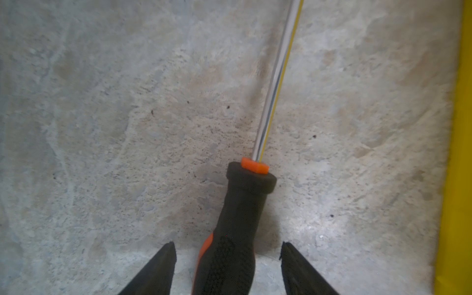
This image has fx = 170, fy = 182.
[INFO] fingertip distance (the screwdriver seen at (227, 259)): 18 millimeters.
